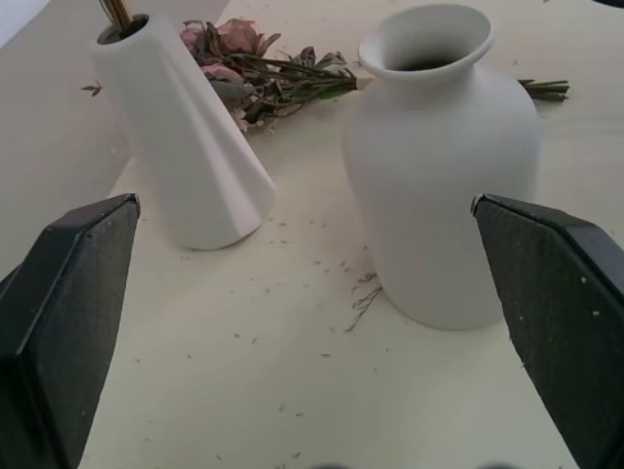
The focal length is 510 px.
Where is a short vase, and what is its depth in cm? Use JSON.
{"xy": [439, 161], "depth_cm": 17.1}
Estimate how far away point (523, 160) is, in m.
0.175
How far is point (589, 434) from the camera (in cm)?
6.8
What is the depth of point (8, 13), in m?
0.779
